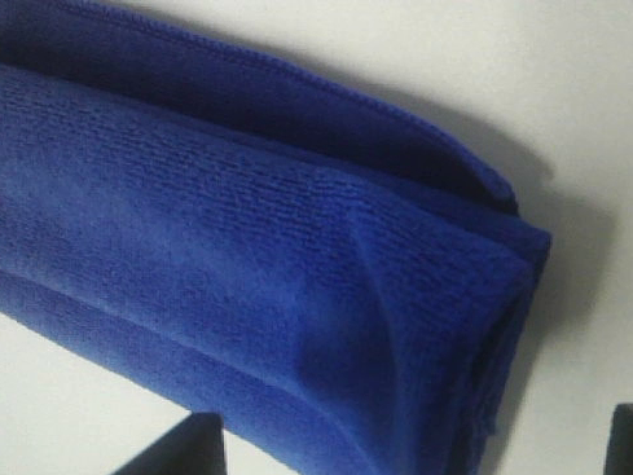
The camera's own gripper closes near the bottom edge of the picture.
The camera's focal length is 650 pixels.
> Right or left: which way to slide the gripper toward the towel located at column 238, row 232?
Left
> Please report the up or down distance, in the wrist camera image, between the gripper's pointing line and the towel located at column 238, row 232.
Up 3.8 cm
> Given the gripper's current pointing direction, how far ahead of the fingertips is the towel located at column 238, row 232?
1.9 cm
